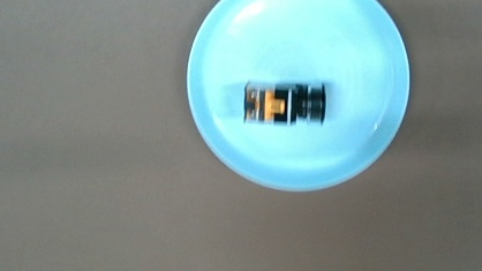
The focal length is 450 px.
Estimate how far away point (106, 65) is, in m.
0.388
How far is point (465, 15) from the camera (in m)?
0.377
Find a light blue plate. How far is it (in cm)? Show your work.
Pixel: (292, 24)
Edge pixels: (188, 79), (408, 79)
Apparent size = 408 − 188 = 220 px
Real size ≈ 18.4 cm
Depth = focal length × real size ÷ apparent size = 450 × 18.4 ÷ 220 = 37.6 cm
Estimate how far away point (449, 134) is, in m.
0.406
